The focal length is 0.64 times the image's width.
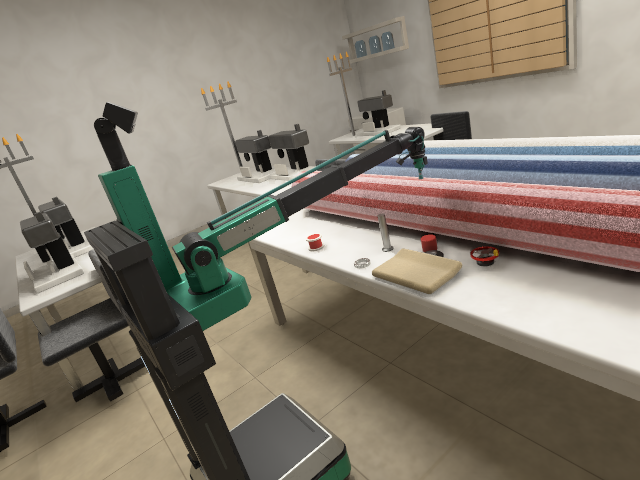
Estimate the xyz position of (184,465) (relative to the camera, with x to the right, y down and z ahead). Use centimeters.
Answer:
(-68.5, 114.0, 211.8)

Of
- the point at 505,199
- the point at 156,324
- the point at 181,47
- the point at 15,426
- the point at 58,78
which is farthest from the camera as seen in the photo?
the point at 181,47

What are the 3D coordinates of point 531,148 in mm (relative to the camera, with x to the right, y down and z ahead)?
(1093, -473, 2165)

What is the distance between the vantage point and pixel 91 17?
4635 millimetres

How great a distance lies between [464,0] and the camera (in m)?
4.938

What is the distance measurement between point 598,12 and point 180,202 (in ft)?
16.762

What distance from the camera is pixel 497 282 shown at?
60.57 inches

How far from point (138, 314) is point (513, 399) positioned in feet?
5.714

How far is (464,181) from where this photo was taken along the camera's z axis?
182.5 cm

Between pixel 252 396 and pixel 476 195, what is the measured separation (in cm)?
169.3

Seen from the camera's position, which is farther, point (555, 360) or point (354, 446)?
point (354, 446)

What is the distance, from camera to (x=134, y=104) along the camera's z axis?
16.520 ft

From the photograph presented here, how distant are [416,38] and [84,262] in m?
5.055

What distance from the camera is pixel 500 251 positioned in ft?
5.708

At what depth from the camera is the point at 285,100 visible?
6231 millimetres

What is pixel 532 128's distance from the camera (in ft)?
16.645

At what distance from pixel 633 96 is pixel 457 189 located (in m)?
3.672

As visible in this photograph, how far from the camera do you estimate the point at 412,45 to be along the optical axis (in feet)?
19.388

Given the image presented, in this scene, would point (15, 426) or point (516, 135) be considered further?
point (516, 135)

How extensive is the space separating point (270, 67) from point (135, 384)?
4702 mm

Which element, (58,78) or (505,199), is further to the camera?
(58,78)

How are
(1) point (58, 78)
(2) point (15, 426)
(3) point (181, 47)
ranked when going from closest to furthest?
(2) point (15, 426), (1) point (58, 78), (3) point (181, 47)

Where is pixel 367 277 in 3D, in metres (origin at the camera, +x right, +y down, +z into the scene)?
(0.206, 0.163, 1.816)
